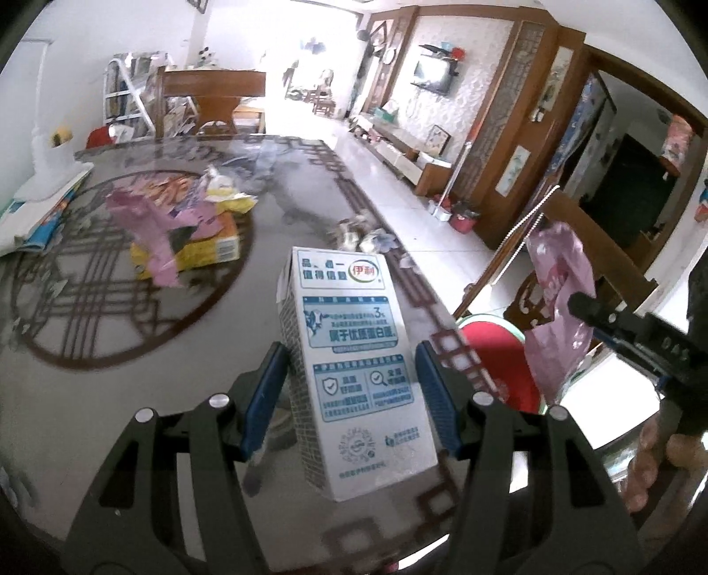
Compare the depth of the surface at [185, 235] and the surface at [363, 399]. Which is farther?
the surface at [185, 235]
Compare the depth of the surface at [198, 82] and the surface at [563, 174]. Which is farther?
the surface at [563, 174]
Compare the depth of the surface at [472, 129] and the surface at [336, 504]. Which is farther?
the surface at [472, 129]
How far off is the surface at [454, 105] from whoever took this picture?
2.40 m
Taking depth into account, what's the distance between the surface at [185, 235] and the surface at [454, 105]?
3.13 m
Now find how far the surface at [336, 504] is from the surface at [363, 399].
0.14 m
